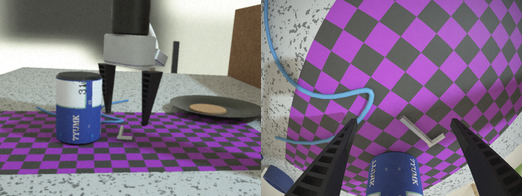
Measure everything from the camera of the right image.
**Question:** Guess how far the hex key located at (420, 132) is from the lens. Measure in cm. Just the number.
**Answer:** 14.8

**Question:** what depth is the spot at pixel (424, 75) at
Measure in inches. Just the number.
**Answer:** 4.9

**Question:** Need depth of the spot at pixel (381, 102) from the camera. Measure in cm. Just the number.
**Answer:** 13.7

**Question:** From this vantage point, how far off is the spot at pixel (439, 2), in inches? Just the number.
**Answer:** 3.6

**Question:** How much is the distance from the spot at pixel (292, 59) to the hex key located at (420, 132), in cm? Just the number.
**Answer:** 17.2

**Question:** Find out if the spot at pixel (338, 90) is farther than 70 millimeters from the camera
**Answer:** yes

